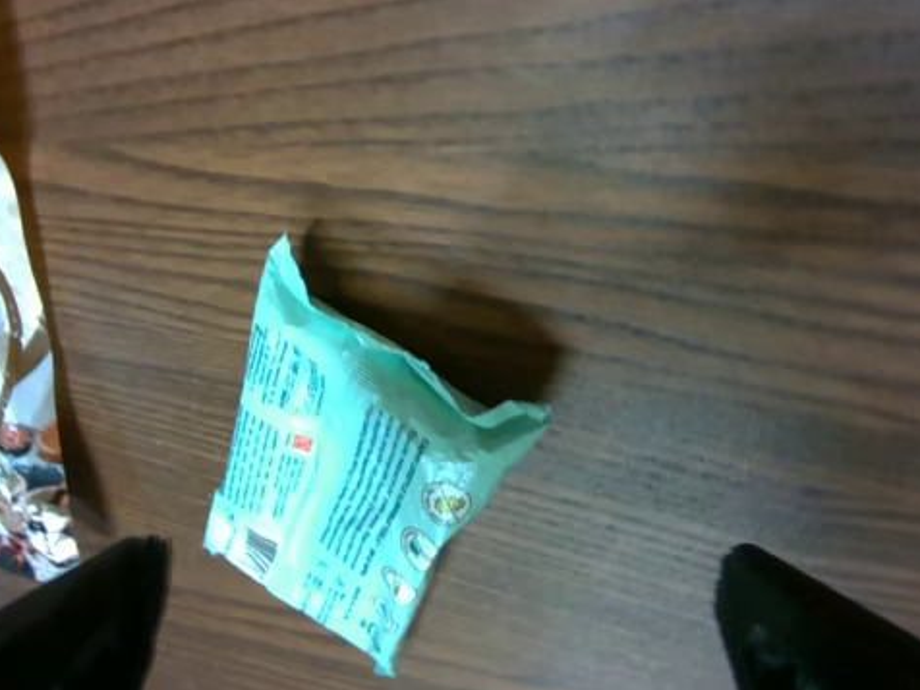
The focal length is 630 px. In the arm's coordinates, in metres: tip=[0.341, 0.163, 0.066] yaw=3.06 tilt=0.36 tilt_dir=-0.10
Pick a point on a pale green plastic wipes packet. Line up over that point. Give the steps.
Pale green plastic wipes packet: pixel (370, 462)
Where the gripper would land: (535, 397)
Offset right in the picture ≈ -0.039 m
Offset up in the picture ≈ -0.022 m
Picture right, in the arm's axes = (cos(yaw), sin(yaw)) = (cos(3.06), sin(3.06)) = (-0.997, 0.082)
Picture up, in the arm's axes = (-sin(yaw), cos(yaw)) = (-0.082, -0.997)
Move = offset right · picture right + offset up · picture up = -0.039 · (-0.997, 0.082) + (-0.022) · (-0.082, -0.997) = (0.041, 0.019) m
Goal = tip + move = (0.341, 0.163) + (0.041, 0.019) = (0.382, 0.182) m
Length of the move = √(0.041² + 0.019²) = 0.045 m
Lined up to begin with (within 0.02 m)? 0.045 ≥ 0.02, so no
